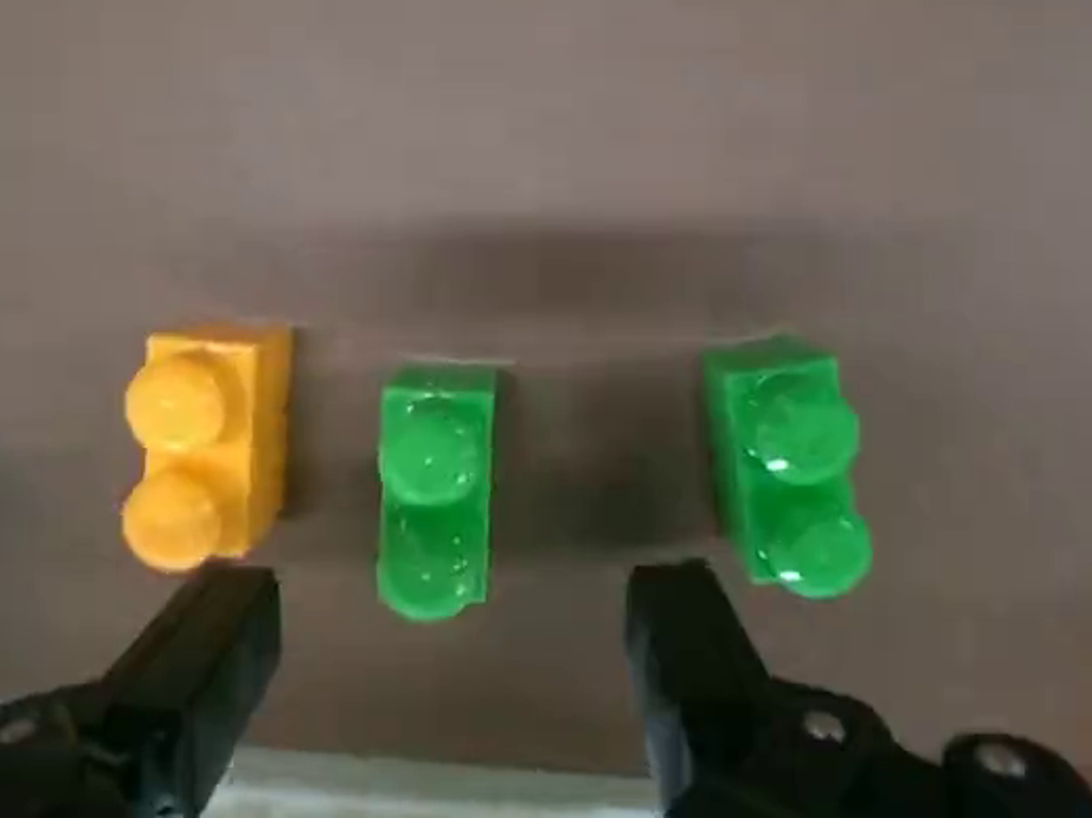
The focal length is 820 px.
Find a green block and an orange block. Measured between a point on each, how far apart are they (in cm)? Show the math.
Green block: pixel (434, 455), depth ≈ 20.8 cm
Orange block: pixel (205, 402), depth ≈ 20.8 cm
Gap in the image plane ≈ 6.0 cm
Depth gap = 20.8 - 20.8 = 0.0 cm
Distance = √(gap in the image plane² + depth gap²) = √(6.0² + 0.0²) = 6.0 cm
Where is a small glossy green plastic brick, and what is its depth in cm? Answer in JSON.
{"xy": [781, 417], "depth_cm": 20.9}
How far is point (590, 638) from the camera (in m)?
0.27
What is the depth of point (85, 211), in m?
0.26
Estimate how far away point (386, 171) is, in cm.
25.1
